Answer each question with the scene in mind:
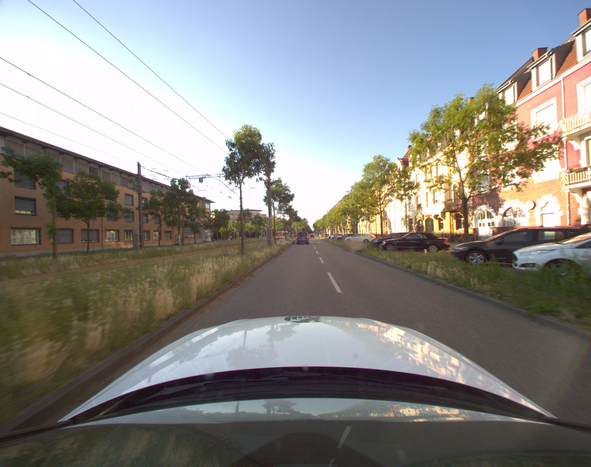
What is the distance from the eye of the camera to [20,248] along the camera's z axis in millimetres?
25384

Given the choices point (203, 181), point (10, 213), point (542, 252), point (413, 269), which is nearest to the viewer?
point (542, 252)

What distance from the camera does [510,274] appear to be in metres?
5.56

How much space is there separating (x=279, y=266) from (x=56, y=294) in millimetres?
7338

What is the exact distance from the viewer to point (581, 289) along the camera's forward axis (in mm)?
4194

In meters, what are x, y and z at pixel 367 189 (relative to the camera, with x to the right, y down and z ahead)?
(7.09, -4.39, 22.97)

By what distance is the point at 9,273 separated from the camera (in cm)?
896

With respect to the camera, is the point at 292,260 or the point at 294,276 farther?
the point at 292,260

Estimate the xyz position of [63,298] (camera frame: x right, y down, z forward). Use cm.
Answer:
(-377, 104, 353)

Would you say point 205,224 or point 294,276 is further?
point 205,224

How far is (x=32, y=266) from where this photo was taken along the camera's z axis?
10.0m

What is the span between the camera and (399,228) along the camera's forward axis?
4042 centimetres

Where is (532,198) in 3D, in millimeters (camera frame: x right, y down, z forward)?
(17590, -2486, 16715)

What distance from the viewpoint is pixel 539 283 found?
14.9 ft

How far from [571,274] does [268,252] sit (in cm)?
1186

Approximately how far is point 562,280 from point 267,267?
29.9 ft

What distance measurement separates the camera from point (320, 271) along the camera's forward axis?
895 cm

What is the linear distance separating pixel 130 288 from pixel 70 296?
2.63 feet

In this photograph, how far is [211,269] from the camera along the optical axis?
6.81 metres

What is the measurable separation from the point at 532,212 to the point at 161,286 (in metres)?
24.0

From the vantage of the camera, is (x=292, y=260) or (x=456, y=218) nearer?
(x=292, y=260)

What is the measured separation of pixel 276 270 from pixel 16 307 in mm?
7228

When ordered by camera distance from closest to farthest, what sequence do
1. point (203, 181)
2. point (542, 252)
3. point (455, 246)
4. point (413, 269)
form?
1. point (542, 252)
2. point (413, 269)
3. point (455, 246)
4. point (203, 181)
